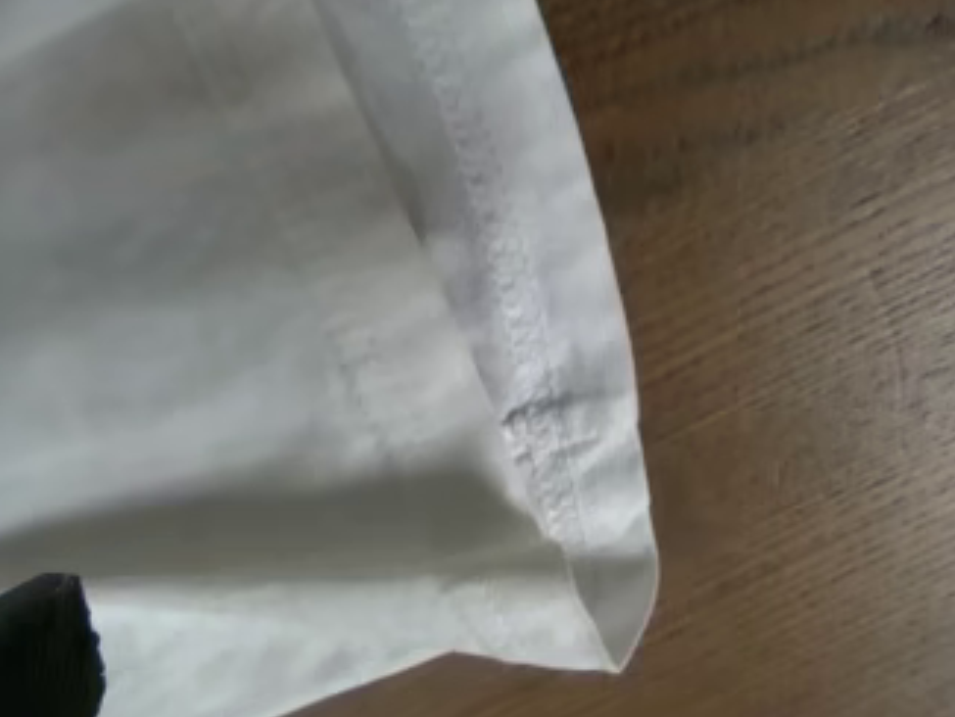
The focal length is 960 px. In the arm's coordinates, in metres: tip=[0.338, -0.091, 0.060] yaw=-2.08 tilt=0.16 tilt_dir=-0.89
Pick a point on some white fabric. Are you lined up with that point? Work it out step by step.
White fabric: at (116, 277)
Where the gripper would land: (516, 369)
Error right in the picture ≈ -0.065 m
Error up in the picture ≈ 0.016 m
Picture right, in the arm's axes = (cos(yaw), sin(yaw)) = (cos(-2.08), sin(-2.08)) = (-0.487, -0.873)
Picture up, in the arm's axes = (-sin(yaw), cos(yaw)) = (0.873, -0.487)
Move = error right × picture right + error up × picture up = -0.065 × (-0.487, -0.873) + 0.016 × (0.873, -0.487) = (0.046, 0.049) m
Goal = tip + move = (0.338, -0.091) + (0.046, 0.049) = (0.384, -0.042) m
Length of the move = √(0.046² + 0.049²) = 0.067 m
Lined up (within 0.02 m)? 0.067 ≥ 0.02, so no
